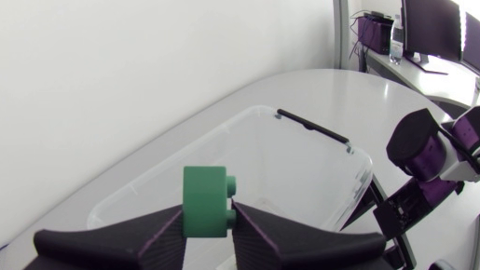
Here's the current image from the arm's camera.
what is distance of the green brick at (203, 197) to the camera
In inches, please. 3.8 inches
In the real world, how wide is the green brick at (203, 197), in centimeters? 2.1 centimeters
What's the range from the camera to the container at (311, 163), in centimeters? 25.9 centimeters
